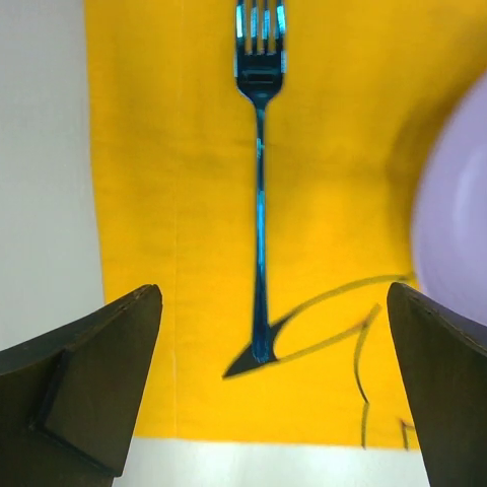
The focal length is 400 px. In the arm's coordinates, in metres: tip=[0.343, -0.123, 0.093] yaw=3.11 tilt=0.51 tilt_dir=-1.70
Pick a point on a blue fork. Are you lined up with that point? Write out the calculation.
Blue fork: pixel (259, 60)
Spot straight below the gripper: (267, 233)
Offset right in the picture ≈ -0.002 m
Offset up in the picture ≈ 0.085 m
Picture right, in the arm's axes = (cos(yaw), sin(yaw)) = (cos(3.11), sin(3.11)) = (-1.000, 0.032)
Picture up, in the arm's axes = (-sin(yaw), cos(yaw)) = (-0.032, -1.000)
Move = offset right × picture right + offset up × picture up = -0.002 × (-1.000, 0.032) + 0.085 × (-0.032, -1.000) = (-0.001, -0.085) m
Target = tip + move = (0.343, -0.123) + (-0.001, -0.085) = (0.342, -0.208) m
Distance to move = √((-0.001)² + (-0.085)²) = 0.085 m
Lined up (within 0.02 m)? 0.085 ≥ 0.02, so no
